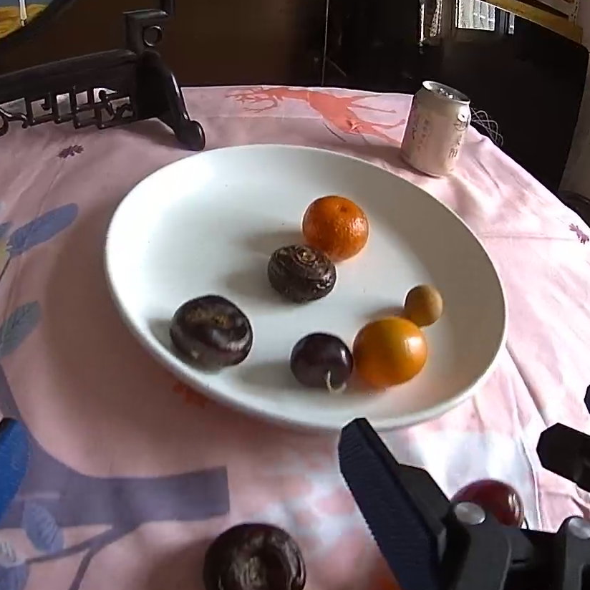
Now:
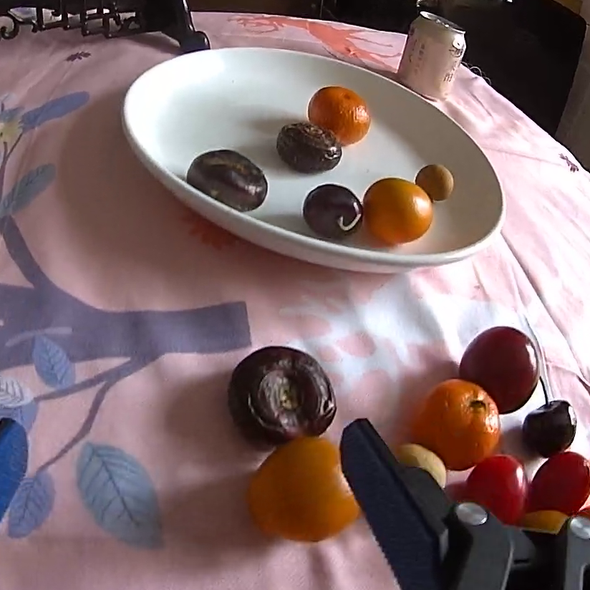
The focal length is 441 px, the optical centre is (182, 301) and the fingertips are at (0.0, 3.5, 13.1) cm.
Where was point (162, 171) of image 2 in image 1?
[139, 332]
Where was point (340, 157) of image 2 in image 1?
[334, 284]
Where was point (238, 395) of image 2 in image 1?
[210, 574]
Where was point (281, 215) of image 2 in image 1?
[268, 364]
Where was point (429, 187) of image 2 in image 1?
[419, 316]
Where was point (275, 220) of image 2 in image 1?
[260, 373]
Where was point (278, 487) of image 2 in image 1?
out of view
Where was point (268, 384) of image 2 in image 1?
[239, 564]
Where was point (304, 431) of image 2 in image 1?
out of view
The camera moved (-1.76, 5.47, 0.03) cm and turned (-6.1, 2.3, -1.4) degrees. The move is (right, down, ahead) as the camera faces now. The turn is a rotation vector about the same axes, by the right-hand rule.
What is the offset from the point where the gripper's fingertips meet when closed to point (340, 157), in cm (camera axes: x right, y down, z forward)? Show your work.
Match in image 1: (334, 284)
Lens distortion: too large to triangulate
Depth ≈ 25.4 cm
Right of the camera ≈ 9.9 cm
Down from the camera ≈ -9.0 cm
From the fingertips = (right, down, depth) - fingertips = (9.9, -9.0, 25.4) - (0.0, 3.5, 13.1) = (9.9, -12.5, 12.3) cm
Between the fingers? no
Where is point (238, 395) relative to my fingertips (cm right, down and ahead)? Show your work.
Match in image 1: (210, 574)
Lens distortion: too large to triangulate
Depth ≈ 15.4 cm
Right of the camera = (x - centre x) · depth / focal length = (238 - 182) · 15.4 / 441 = 2.0 cm
Down from the camera = (y - centre y) · depth / focal length = (395 - 301) · 15.4 / 441 = 3.3 cm
From the fingertips = (right, down, depth) - fingertips = (2.0, 3.3, 15.4) - (0.0, 3.5, 13.1) = (2.0, -0.2, 2.3) cm
Between the fingers? no
